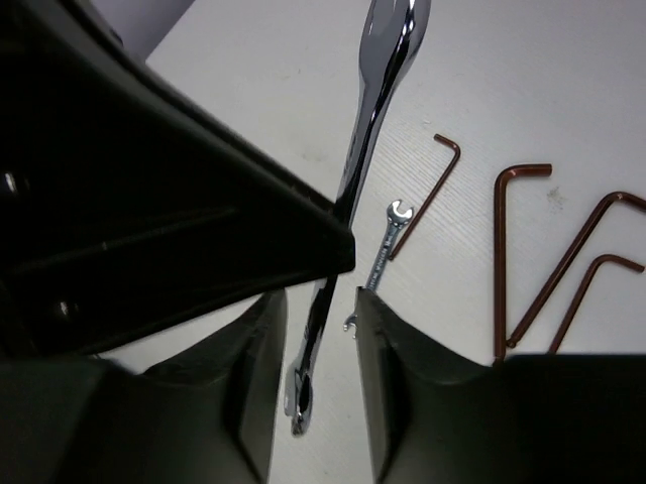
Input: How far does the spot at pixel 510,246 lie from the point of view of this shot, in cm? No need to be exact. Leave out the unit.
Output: 34
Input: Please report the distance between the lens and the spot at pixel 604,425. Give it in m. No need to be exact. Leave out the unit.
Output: 0.03
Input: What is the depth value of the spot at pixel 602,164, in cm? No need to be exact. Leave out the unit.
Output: 33
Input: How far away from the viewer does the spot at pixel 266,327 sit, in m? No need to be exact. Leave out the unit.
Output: 0.12
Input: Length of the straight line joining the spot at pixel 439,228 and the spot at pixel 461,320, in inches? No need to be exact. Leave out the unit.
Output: 3
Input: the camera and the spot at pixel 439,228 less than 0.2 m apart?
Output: no
